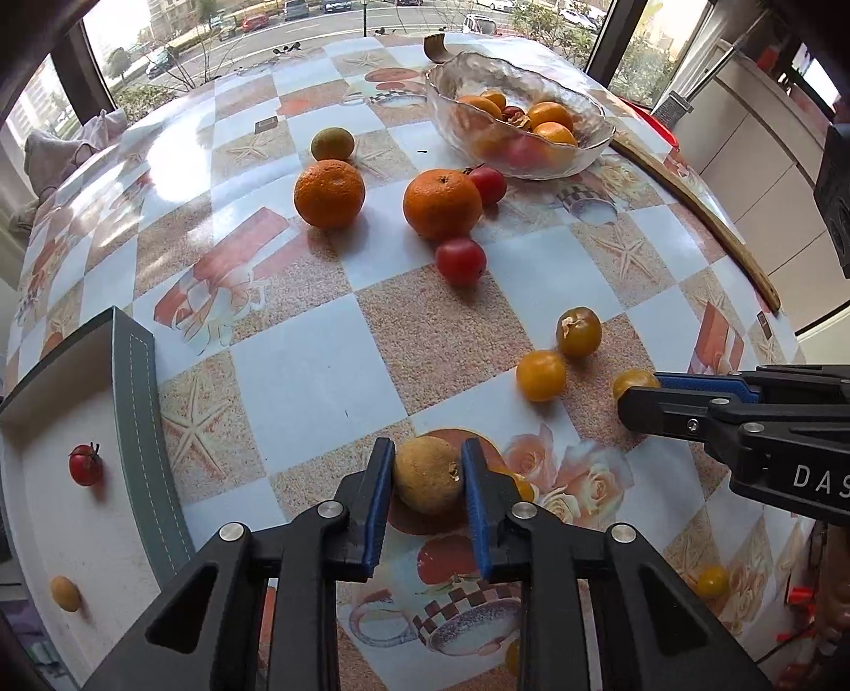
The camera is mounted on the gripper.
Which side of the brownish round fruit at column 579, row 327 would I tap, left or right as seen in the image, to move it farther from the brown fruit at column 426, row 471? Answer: left
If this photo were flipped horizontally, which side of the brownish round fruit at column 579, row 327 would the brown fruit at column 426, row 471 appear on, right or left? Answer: right
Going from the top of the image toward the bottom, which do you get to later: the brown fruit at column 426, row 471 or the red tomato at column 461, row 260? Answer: the brown fruit
